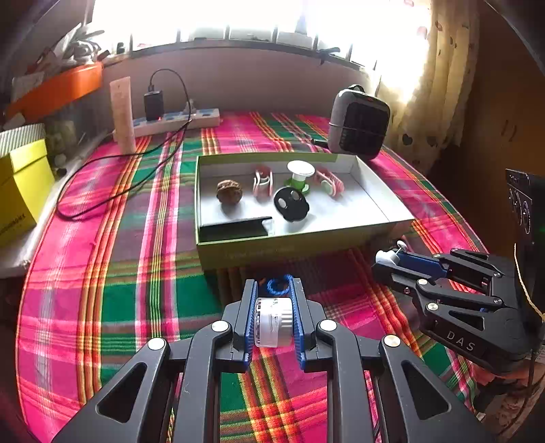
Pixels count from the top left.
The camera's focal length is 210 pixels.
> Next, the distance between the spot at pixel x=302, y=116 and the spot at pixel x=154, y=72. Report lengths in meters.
approximately 0.454 meters
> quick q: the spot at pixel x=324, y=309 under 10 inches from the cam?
yes
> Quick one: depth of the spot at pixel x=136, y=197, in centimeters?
approximately 22.9 centimeters
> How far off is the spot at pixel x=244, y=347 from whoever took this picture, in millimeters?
approximately 72 millimeters
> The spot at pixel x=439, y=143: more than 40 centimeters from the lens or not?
yes
